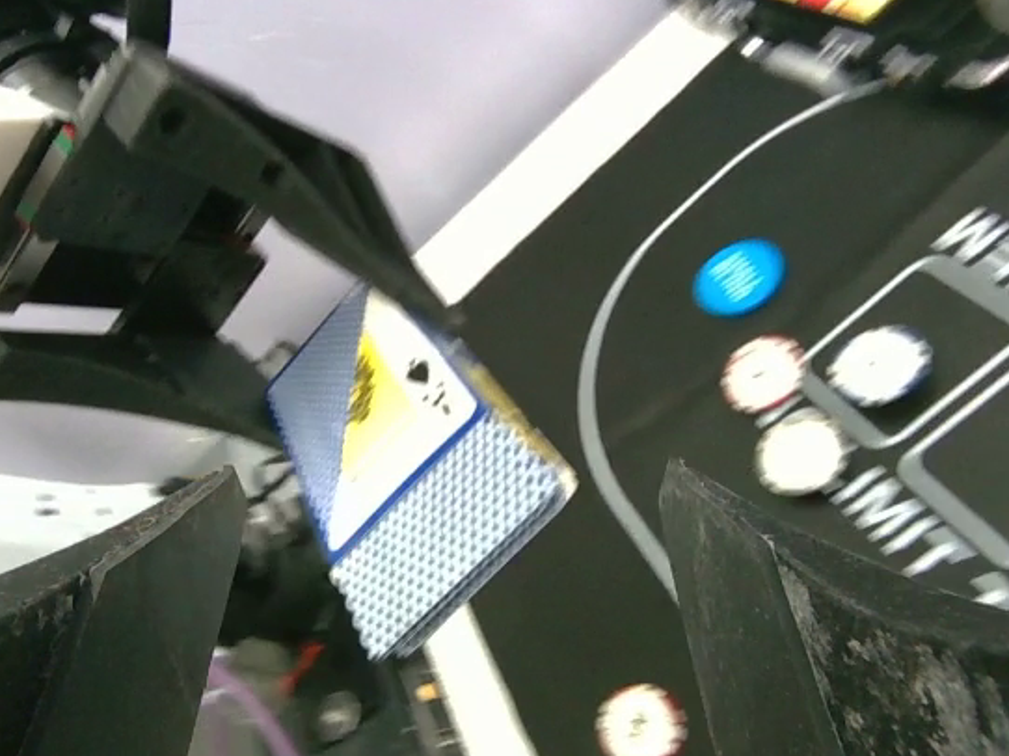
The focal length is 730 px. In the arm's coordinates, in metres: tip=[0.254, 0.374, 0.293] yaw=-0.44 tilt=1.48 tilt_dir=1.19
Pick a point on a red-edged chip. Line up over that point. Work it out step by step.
Red-edged chip: pixel (764, 371)
Where the gripper would land: (787, 704)
Gap right in the picture ≈ 0.030 m (measured parallel to the ground, though from here the point appears left of the landing spot)
Gap up in the picture ≈ 0.173 m
Picture right, in the arm's axes = (cos(yaw), sin(yaw)) = (cos(-0.44), sin(-0.44)) = (0.905, -0.426)
Picture up, in the arm's axes = (-sin(yaw), cos(yaw)) = (0.426, 0.905)
Move = gap right · picture right + gap up · picture up = 0.030 · (0.905, -0.426) + 0.173 · (0.426, 0.905) = (0.101, 0.144) m
Target = tip + move = (0.254, 0.374) + (0.101, 0.144) = (0.355, 0.518) m
Length of the move = √(0.101² + 0.144²) = 0.176 m
Lined up before moving (within 0.02 m)? 0.176 ≥ 0.02, so no
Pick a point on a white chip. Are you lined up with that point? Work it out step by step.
White chip: pixel (639, 719)
Where the gripper would land: (787, 704)
Gap right in the picture ≈ -0.073 m
Gap up in the picture ≈ 0.000 m
Picture right, in the arm's axes = (cos(yaw), sin(yaw)) = (cos(-0.44), sin(-0.44)) = (0.905, -0.426)
Picture up, in the arm's axes = (-sin(yaw), cos(yaw)) = (0.426, 0.905)
Move = gap right · picture right + gap up · picture up = -0.073 · (0.905, -0.426) + 0.000 · (0.426, 0.905) = (-0.066, 0.031) m
Target = tip + move = (0.254, 0.374) + (-0.066, 0.031) = (0.188, 0.405) m
Length of the move = √((-0.066)² + 0.031²) = 0.073 m
Lined up (within 0.02 m)? 0.073 ≥ 0.02, so no
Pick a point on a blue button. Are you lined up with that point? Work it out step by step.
Blue button: pixel (739, 278)
Where the gripper would land: (787, 704)
Gap right in the picture ≈ 0.030 m (measured parallel to the ground, though from here the point appears left of the landing spot)
Gap up in the picture ≈ 0.243 m
Picture right, in the arm's axes = (cos(yaw), sin(yaw)) = (cos(-0.44), sin(-0.44)) = (0.905, -0.426)
Picture up, in the arm's axes = (-sin(yaw), cos(yaw)) = (0.426, 0.905)
Move = gap right · picture right + gap up · picture up = 0.030 · (0.905, -0.426) + 0.243 · (0.426, 0.905) = (0.131, 0.207) m
Target = tip + move = (0.254, 0.374) + (0.131, 0.207) = (0.385, 0.581) m
Length of the move = √(0.131² + 0.207²) = 0.245 m
Lined up (within 0.02 m)? 0.245 ≥ 0.02, so no
